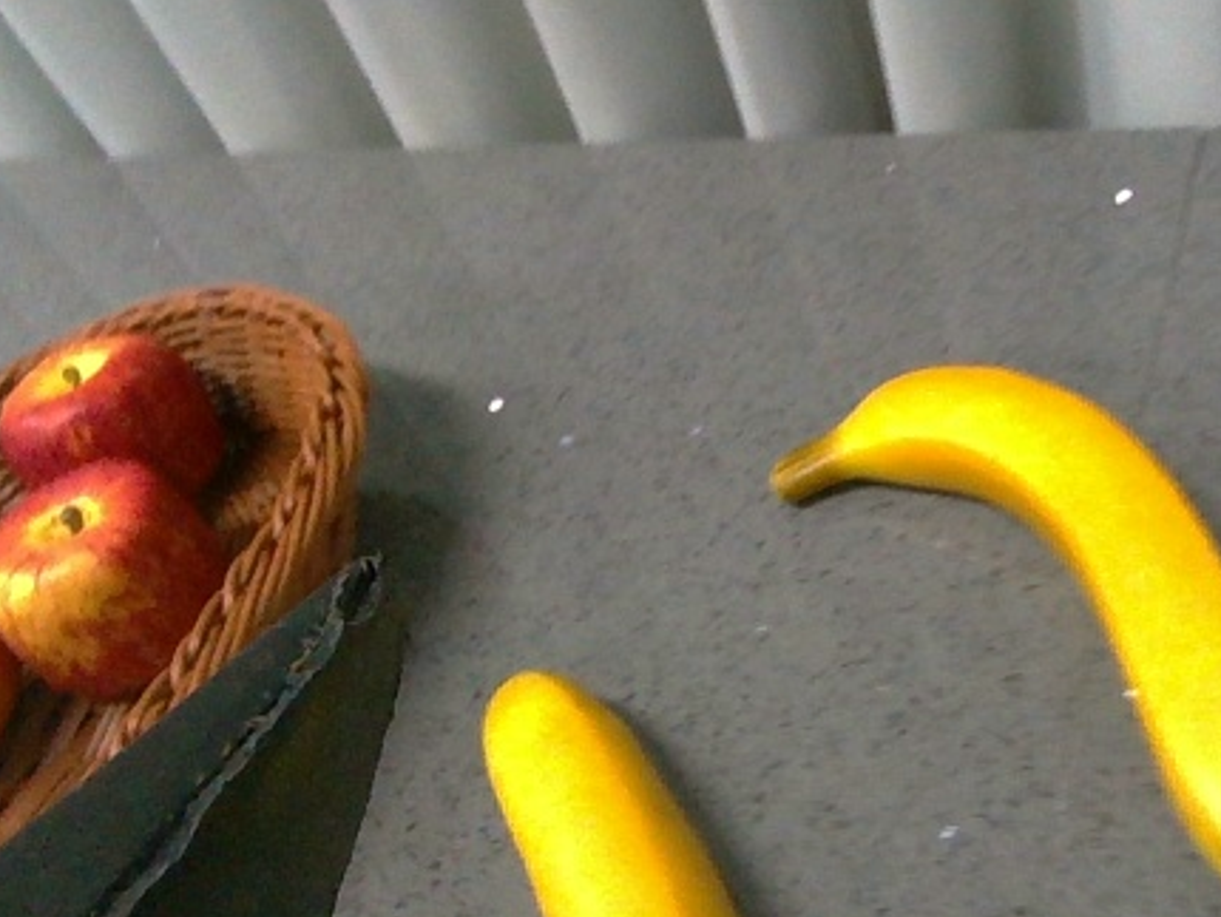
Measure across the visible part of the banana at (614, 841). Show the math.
Real size: about 3.8 cm
Edges: (528, 871), (684, 817)
Size in the image = sqrt((684 - 528)^2 + (871 - 817)^2) = 165 px
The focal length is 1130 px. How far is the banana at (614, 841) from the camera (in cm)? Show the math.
Depth = focal length * real size / size in the image = 1130 * 3.8 / 165 = 26.0 cm
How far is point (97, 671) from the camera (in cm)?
35.4
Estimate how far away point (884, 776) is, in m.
0.289
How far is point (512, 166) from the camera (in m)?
0.617
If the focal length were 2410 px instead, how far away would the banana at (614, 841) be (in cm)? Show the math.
Depth = focal length * real size / size in the image = 2410 * 3.8 / 165 = 55.5 cm
